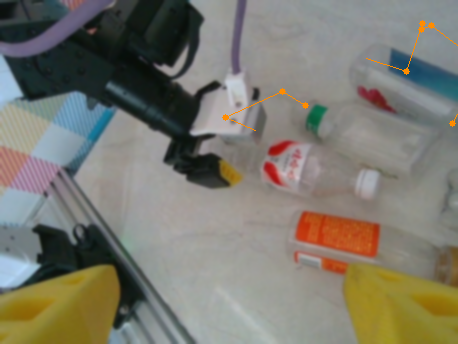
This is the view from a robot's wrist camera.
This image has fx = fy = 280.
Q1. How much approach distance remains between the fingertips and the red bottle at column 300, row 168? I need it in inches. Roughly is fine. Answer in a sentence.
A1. The approach-axis offset between the TCP and the red bottle at column 300, row 168 is 8 in.

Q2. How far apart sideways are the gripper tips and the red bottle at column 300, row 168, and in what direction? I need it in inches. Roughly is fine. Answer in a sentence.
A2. The horizontal offset in the image from the tool tip to the red bottle at column 300, row 168 is 3 in right.

